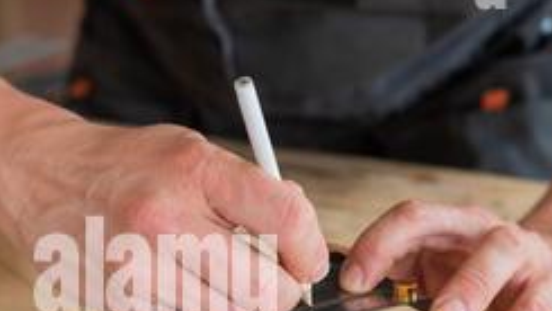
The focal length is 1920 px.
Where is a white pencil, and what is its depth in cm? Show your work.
Position in the image: (262, 140)
Edges: (242, 77), (309, 305)
Span in the image = sqrt((309 - 242)^2 + (305 - 77)^2) = 238 px
Actual span ≈ 10.9 cm
Distance from the camera = focal length * actual span / span in the image = 1920 * 10.9 / 238 = 87.9 cm
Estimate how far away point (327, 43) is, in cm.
122.0
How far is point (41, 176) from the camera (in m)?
0.928
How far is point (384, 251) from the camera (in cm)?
94.0
